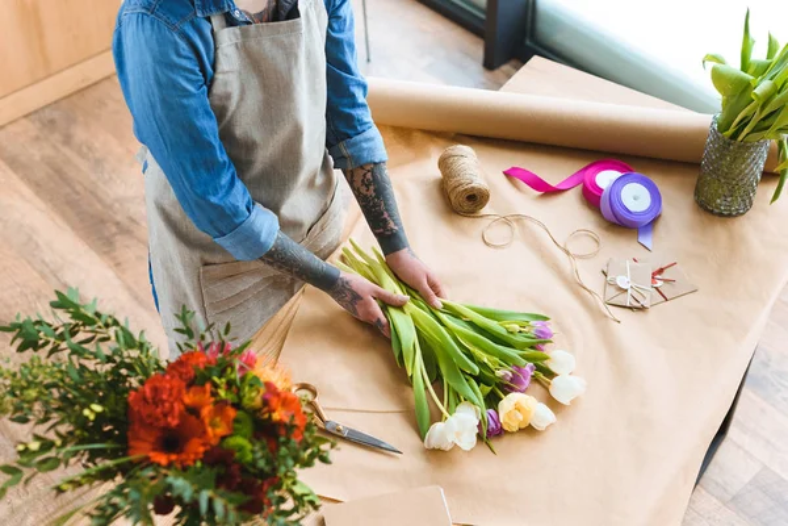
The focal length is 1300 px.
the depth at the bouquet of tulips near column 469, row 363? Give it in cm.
200 cm
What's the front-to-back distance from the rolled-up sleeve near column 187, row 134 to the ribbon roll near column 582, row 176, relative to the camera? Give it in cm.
52 cm
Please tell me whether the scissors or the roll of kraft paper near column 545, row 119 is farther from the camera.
The roll of kraft paper
